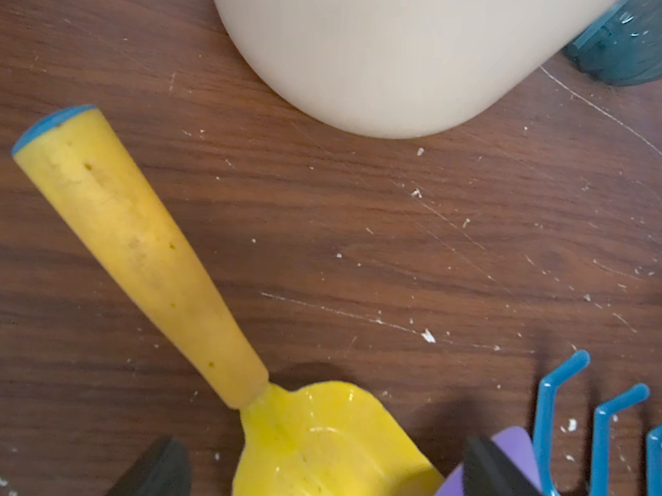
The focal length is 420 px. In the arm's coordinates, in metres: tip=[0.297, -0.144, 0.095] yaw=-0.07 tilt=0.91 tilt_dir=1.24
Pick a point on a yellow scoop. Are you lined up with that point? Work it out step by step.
Yellow scoop: pixel (323, 469)
Where the gripper would land if lowered vertically: (264, 426)
Gap right in the image ≈ 0.023 m
Gap up in the image ≈ -0.014 m
Image right, in the arm's axes = (cos(yaw), sin(yaw)) = (cos(-0.07), sin(-0.07)) = (0.998, -0.070)
Image up, in the arm's axes = (-sin(yaw), cos(yaw)) = (0.070, 0.998)
Move = gap right × image right + gap up × image up = 0.023 × (0.998, -0.070) + (-0.014) × (0.070, 0.998) = (0.022, -0.016) m
New position = tip + move = (0.297, -0.144) + (0.022, -0.016) = (0.319, -0.160) m
Distance to move = √(0.022² + (-0.016)²) = 0.027 m
Lined up (within 0.02 m)? 0.027 ≥ 0.02, so no
